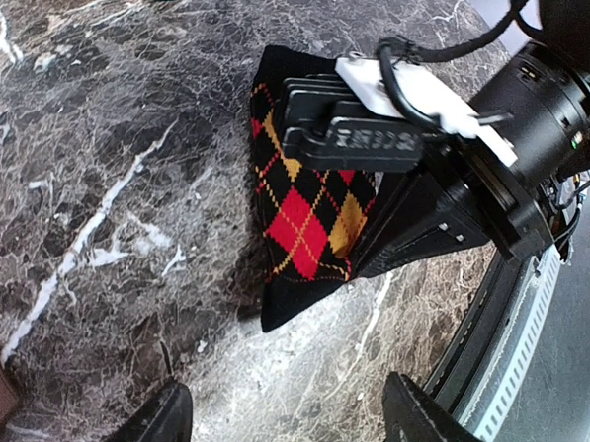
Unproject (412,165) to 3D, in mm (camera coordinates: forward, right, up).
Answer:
(121, 44, 21)

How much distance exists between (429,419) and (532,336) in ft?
1.063

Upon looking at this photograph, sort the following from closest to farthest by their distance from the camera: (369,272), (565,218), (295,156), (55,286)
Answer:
1. (295,156)
2. (55,286)
3. (369,272)
4. (565,218)

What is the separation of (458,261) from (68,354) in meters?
0.278

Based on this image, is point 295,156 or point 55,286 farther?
point 55,286

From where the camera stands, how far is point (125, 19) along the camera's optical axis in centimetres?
18.2

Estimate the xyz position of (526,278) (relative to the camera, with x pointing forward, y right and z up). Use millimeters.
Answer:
(302, 247, -62)

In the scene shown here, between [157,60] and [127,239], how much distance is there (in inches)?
4.53

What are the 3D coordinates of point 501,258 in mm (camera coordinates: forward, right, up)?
(290, 202, -38)

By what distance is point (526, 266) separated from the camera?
12.16 inches

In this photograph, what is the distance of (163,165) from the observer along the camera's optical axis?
175mm

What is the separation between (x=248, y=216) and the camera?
0.190 metres

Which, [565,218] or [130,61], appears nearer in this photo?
[130,61]

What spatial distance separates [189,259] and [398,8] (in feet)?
1.157

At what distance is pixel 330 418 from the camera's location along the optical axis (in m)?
0.181

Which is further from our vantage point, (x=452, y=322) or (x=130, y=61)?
(x=452, y=322)

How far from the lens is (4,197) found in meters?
0.131

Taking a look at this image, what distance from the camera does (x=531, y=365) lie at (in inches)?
10.98

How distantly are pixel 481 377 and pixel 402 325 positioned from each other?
0.365 feet

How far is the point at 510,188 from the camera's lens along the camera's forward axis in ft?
0.386

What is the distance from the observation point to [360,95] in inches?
4.04

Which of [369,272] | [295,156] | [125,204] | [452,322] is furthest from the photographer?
[452,322]

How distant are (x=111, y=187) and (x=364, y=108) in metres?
0.132
